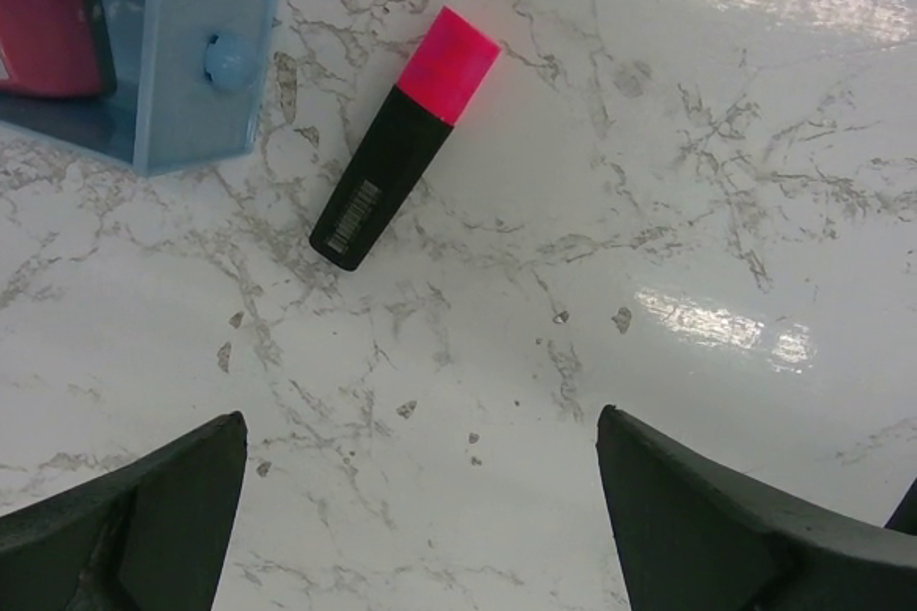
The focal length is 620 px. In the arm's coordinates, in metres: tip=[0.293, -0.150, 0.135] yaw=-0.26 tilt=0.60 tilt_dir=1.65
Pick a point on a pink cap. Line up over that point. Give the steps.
Pink cap: at (453, 58)
Where the gripper would land: (485, 303)
Gap right in the picture ≈ -0.012 m
Gap up in the picture ≈ 0.094 m
Picture right, in the arm's axes = (cos(yaw), sin(yaw)) = (cos(-0.26), sin(-0.26)) = (0.966, -0.257)
Picture up, in the arm's axes = (-sin(yaw), cos(yaw)) = (0.257, 0.966)
Move = gap right * picture right + gap up * picture up = -0.012 * (0.966, -0.257) + 0.094 * (0.257, 0.966) = (0.013, 0.094) m
Goal = tip + move = (0.293, -0.150) + (0.013, 0.094) = (0.306, -0.056) m
Distance to move = sqrt(0.013^2 + 0.094^2) = 0.095 m
Lined up before the move (within 0.02 m)? 0.095 >= 0.02, so no
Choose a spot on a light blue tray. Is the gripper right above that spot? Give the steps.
Light blue tray: at (189, 33)
Where the gripper would land: (485, 303)
Gap right in the picture ≈ -0.088 m
Gap up in the picture ≈ 0.099 m
Picture right, in the arm's axes = (cos(yaw), sin(yaw)) = (cos(-0.26), sin(-0.26)) = (0.966, -0.257)
Picture up, in the arm's axes = (-sin(yaw), cos(yaw)) = (0.257, 0.966)
Move = gap right * picture right + gap up * picture up = -0.088 * (0.966, -0.257) + 0.099 * (0.257, 0.966) = (-0.060, 0.118) m
Goal = tip + move = (0.293, -0.150) + (-0.060, 0.118) = (0.233, -0.032) m
Distance to move = sqrt((-0.060)^2 + 0.118^2) = 0.132 m
Lined up (within 0.02 m)? 0.132 >= 0.02, so no
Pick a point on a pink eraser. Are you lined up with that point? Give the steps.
Pink eraser: at (30, 33)
Where the gripper would land: (485, 303)
Gap right in the picture ≈ -0.158 m
Gap up in the picture ≈ 0.103 m
Picture right, in the arm's axes = (cos(yaw), sin(yaw)) = (cos(-0.26), sin(-0.26)) = (0.966, -0.257)
Picture up, in the arm's axes = (-sin(yaw), cos(yaw)) = (0.257, 0.966)
Move = gap right * picture right + gap up * picture up = -0.158 * (0.966, -0.257) + 0.103 * (0.257, 0.966) = (-0.126, 0.140) m
Goal = tip + move = (0.293, -0.150) + (-0.126, 0.140) = (0.167, -0.010) m
Distance to move = sqrt((-0.126)^2 + 0.140^2) = 0.188 m
Lined up (within 0.02 m)? 0.188 >= 0.02, so no
